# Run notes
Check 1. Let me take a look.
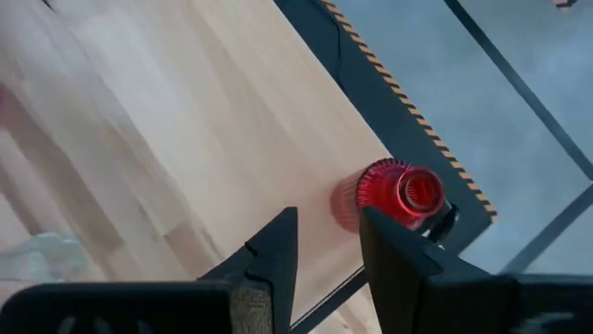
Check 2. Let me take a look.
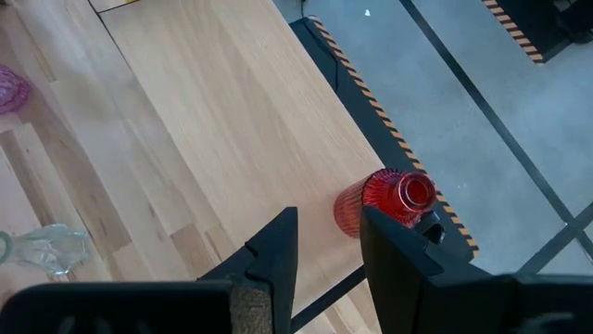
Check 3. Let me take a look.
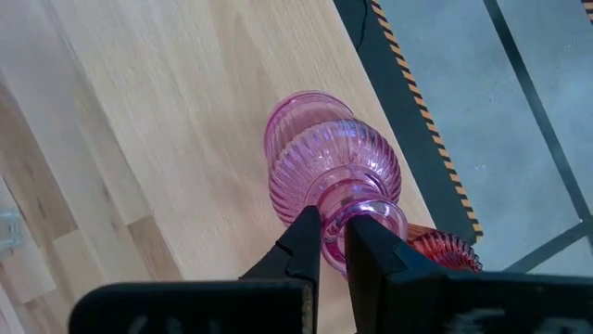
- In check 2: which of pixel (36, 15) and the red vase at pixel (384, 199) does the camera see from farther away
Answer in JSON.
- {"answer": "pixel (36, 15)"}
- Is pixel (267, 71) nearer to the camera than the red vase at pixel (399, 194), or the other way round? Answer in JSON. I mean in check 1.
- {"answer": "red vase at pixel (399, 194)"}
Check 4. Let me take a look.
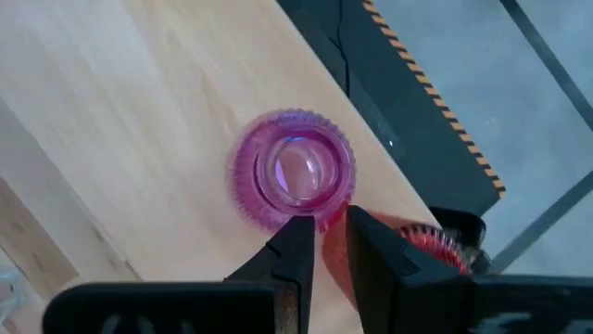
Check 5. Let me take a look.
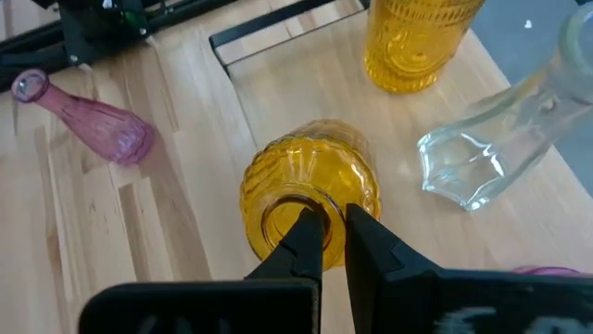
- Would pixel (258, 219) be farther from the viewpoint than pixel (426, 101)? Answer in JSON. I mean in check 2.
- {"answer": false}
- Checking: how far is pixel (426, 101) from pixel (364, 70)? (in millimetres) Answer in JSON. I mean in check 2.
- {"answer_mm": 381}
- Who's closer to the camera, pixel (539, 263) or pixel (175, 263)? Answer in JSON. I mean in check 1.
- {"answer": "pixel (175, 263)"}
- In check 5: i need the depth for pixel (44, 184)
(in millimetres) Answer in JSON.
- {"answer_mm": 403}
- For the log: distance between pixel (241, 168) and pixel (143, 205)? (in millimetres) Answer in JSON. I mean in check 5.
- {"answer_mm": 135}
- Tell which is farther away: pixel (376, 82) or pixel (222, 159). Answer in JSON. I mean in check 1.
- {"answer": "pixel (376, 82)"}
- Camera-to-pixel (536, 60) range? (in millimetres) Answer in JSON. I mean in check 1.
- {"answer_mm": 1599}
